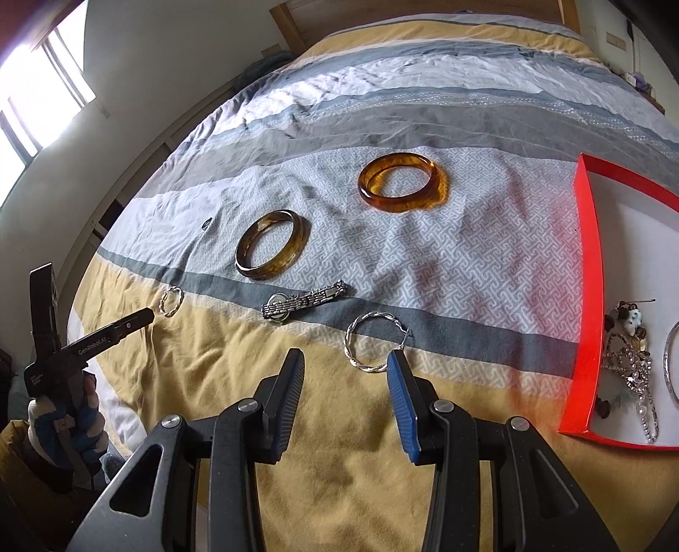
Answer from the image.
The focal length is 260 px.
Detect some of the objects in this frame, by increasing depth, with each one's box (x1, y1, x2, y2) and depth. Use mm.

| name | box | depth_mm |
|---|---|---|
| amber bangle | [235, 210, 307, 279] | 219 |
| amber bangle | [358, 152, 440, 212] | 235 |

